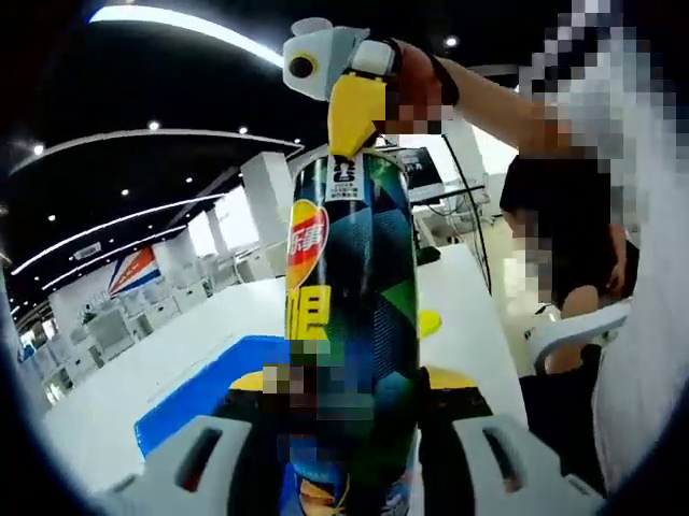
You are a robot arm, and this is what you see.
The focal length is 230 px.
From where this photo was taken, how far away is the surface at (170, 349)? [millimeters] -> 473 mm.
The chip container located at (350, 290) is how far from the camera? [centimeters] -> 8.7 cm.
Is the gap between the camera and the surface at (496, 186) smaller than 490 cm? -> Yes.
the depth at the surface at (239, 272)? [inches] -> 110.5 in.
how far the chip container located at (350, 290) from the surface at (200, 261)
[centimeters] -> 277.8 cm.
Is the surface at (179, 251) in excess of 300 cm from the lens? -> Yes.
